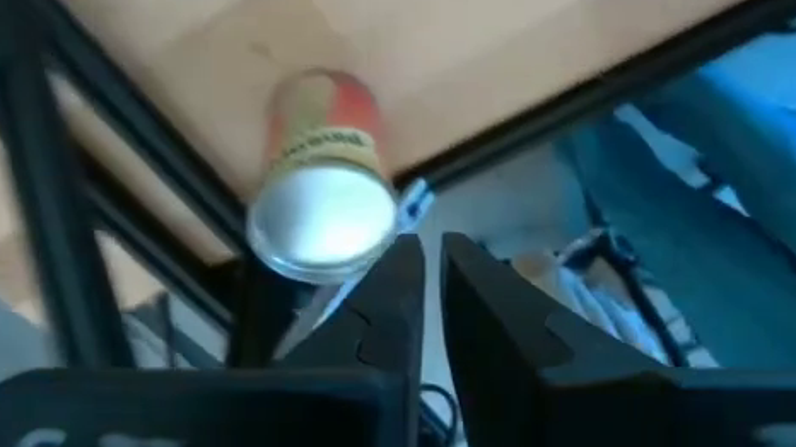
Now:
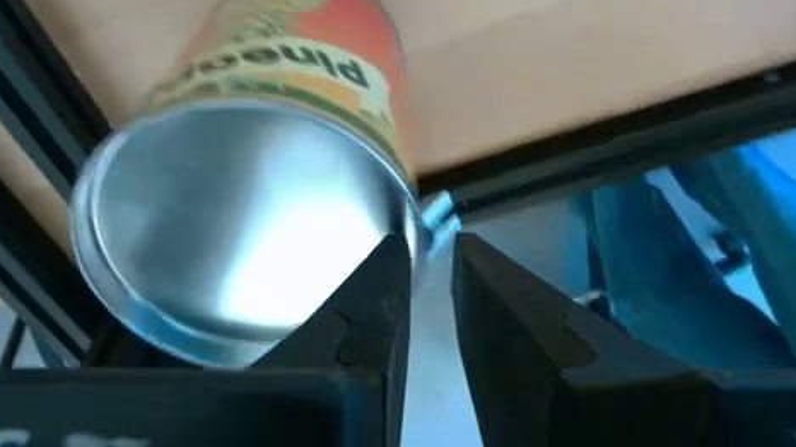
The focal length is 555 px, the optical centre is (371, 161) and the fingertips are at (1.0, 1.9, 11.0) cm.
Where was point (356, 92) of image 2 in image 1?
[360, 151]
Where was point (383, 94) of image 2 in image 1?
[372, 147]
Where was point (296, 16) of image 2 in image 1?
[323, 112]
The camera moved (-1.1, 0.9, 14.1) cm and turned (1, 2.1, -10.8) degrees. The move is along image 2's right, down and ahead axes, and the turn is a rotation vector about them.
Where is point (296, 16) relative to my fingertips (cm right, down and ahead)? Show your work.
In image 1: (323, 112)
Lens distortion: small
Without the rotation = (323, 112) rotated by (-1, -2.1, 10.8) degrees = (312, 111)
Disparity in y = 111 − 16 = 95 px
Pixels from centre = 111 − 161 = -50 px
Depth = (focal length × move down − pixels from centre × move ahead) ÷ disparity = (555 × 0.9 − (-50) × 14.1) ÷ 95 = (499.5 − (-705)) ÷ 95 = 1204.5 ÷ 95 = 12.7 cm
Right of the camera = (x − centre x) × depth ÷ focal length = (296 − 371) × 12.7 ÷ 555 = -1.7 cm
Down from the camera = (y − centre y) × depth ÷ focal length = (16 − 161) × 12.7 ÷ 555 = -3.3 cm
From the fingertips = (right, down, depth) − fingertips = (-1.7, -3.3, 12.7) − (1.0, 1.9, 11.0) = (-2.7, -5.2, 1.7) cm
Is that point where the fingertips would close? no
